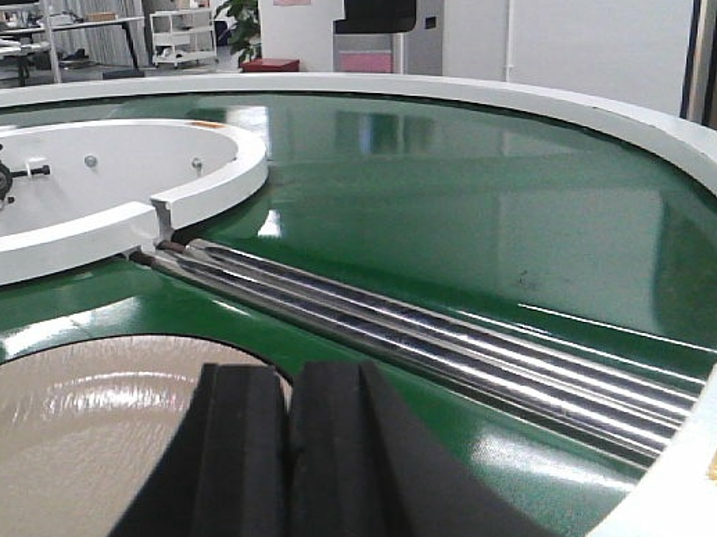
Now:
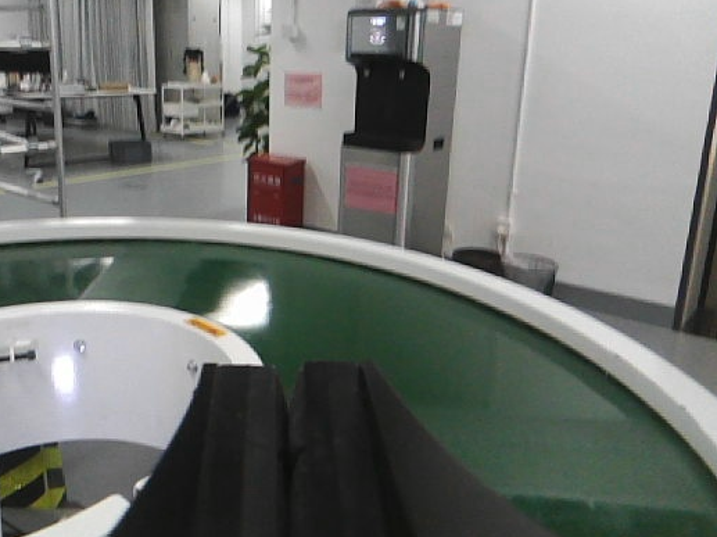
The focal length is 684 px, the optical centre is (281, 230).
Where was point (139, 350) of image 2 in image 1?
[147, 159]
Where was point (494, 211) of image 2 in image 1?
hidden
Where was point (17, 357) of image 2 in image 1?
[33, 172]
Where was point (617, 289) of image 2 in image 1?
hidden
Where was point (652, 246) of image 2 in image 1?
[649, 100]
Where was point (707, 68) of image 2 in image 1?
out of view
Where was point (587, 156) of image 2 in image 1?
[580, 16]
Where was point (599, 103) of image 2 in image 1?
out of view
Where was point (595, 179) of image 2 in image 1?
[590, 39]
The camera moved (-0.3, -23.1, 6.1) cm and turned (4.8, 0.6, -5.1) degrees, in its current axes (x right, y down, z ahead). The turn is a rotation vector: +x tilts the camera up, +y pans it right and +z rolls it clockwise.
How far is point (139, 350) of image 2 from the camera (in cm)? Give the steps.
Same point in image 1: (147, 159)
Lens distortion: small
With the camera's turn undone = (147, 159) rotated by (-4.8, -0.6, 5.1) degrees = (145, 205)
Disparity in y = 205 - 350 = -145 px
Pixels from centre = 205 - 230 = -25 px
Depth = (focal length · move down - pixels from centre · move ahead) / disparity = (684 · (-23.1) - (-25) · 6.1) / (-145) = (-15800.4 - (-152.5)) / (-145) = -15647.9 / (-145) = 107.9 cm
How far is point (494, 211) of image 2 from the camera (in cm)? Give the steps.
Same point in image 1: hidden, so can't triangulate
Depth by eye ≈ 326.1 cm
